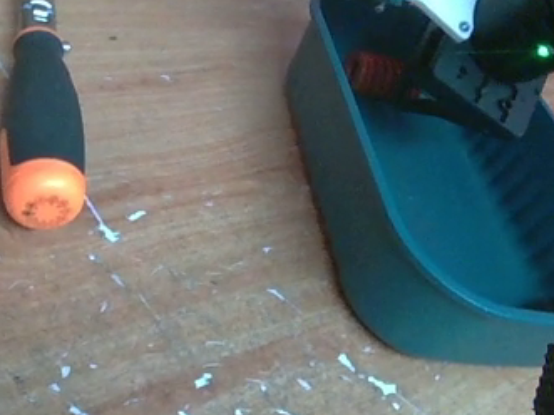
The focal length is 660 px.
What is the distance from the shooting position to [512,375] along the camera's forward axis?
14.02 inches

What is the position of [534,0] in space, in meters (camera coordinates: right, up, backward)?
(0.121, 0.098, -0.310)

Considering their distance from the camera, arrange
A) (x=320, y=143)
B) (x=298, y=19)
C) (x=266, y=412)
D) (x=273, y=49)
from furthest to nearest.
1. (x=298, y=19)
2. (x=273, y=49)
3. (x=320, y=143)
4. (x=266, y=412)

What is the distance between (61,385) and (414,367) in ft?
0.56

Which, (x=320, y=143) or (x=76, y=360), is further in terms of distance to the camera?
(x=320, y=143)

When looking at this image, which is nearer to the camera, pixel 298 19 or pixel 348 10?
pixel 348 10

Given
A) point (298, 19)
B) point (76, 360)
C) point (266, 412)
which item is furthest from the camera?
point (298, 19)

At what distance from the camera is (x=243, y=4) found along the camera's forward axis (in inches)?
18.92

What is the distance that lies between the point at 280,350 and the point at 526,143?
23.1 cm

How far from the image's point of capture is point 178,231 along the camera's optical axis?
0.32 meters

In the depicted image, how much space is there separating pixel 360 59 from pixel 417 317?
0.683 ft

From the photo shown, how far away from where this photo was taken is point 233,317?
301 millimetres

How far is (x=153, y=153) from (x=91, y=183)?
0.140 feet

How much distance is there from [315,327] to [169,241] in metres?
0.08

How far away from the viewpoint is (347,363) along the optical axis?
0.31m

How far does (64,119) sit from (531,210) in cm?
29.0

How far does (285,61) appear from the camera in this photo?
1.492 ft

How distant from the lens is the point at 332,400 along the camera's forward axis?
0.30 metres

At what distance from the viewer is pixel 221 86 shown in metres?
0.40

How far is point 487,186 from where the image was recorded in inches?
17.65

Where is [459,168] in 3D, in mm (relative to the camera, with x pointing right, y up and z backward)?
(123, 28, -456)

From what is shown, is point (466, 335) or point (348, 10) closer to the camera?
point (466, 335)

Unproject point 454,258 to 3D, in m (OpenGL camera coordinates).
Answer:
(0.102, -0.029, -0.393)
